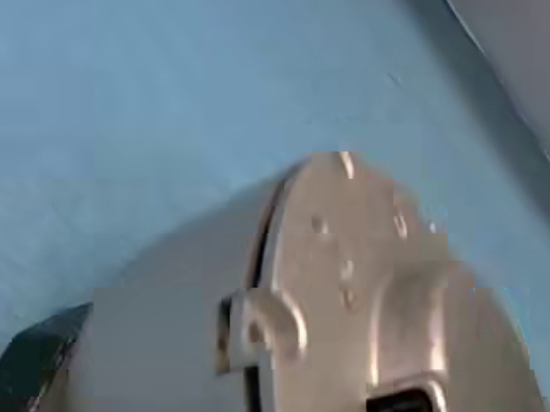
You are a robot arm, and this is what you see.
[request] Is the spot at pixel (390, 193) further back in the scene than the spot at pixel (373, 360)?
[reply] Yep
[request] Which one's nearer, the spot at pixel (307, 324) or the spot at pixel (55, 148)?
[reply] spot at pixel (307, 324)
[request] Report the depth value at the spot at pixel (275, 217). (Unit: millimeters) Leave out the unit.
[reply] 77
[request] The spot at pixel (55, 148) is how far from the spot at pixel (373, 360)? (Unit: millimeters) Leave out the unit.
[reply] 108
